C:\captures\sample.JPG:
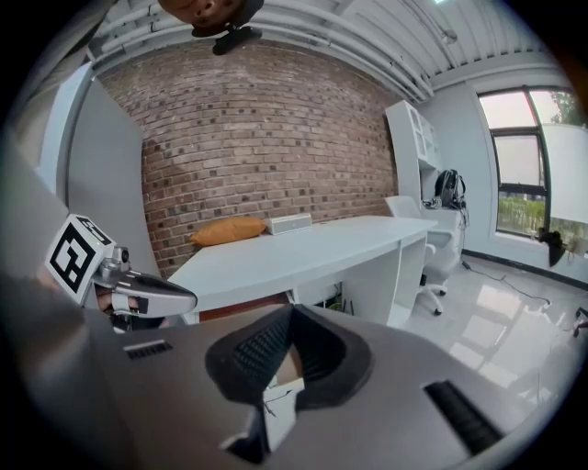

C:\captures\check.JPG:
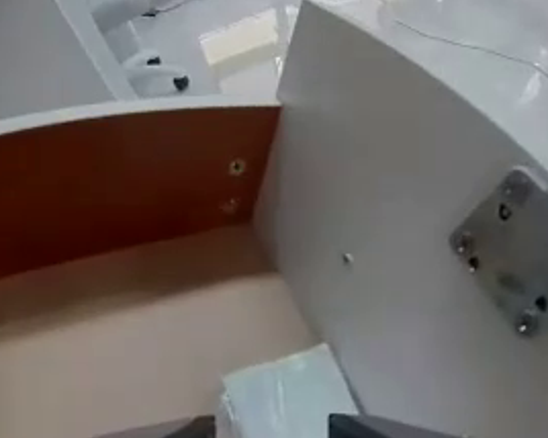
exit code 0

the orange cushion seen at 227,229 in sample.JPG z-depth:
632 mm.
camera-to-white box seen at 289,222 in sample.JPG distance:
740 mm.
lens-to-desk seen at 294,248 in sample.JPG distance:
468 mm.
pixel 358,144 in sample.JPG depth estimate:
1034 mm.
